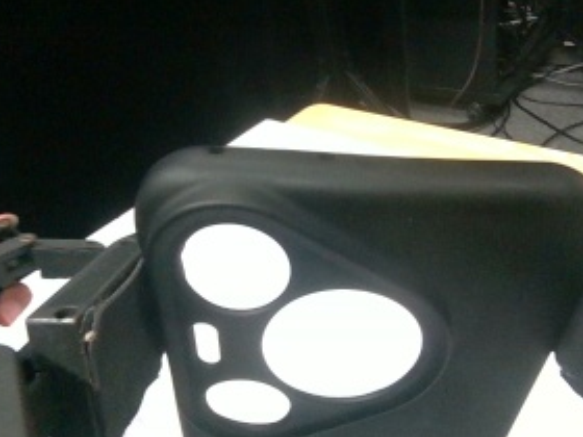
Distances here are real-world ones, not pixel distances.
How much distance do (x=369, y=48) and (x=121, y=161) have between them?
0.882 meters

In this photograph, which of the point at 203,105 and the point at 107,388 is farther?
the point at 203,105

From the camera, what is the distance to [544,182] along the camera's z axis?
0.069 m

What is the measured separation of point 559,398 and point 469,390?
229 millimetres

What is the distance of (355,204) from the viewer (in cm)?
6.9

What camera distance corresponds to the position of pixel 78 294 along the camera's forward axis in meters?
0.073

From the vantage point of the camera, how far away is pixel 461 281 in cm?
7.4

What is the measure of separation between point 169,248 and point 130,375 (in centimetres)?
2.5

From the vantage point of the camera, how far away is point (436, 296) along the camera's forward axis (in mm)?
75

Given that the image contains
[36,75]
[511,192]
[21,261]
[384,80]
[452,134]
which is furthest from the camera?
[384,80]

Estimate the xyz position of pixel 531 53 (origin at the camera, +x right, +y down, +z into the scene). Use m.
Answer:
(0.928, -0.638, 1.717)

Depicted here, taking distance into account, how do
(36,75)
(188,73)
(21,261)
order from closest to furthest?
(21,261), (36,75), (188,73)

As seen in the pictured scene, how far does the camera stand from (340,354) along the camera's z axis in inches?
3.18

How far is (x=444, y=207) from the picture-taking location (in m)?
0.069

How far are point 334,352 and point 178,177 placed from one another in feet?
0.133

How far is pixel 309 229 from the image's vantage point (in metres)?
0.070

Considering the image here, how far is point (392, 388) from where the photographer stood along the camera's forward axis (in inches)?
3.29

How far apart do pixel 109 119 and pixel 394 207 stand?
112.3 centimetres

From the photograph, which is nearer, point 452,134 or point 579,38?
point 452,134

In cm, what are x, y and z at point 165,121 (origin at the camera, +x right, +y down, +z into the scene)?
(-33.1, -25.5, 121.1)

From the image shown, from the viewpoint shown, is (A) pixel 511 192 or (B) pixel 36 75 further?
(B) pixel 36 75

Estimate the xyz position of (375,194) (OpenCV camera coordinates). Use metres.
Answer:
(0.013, -0.004, 0.069)

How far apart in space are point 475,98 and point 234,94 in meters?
0.866
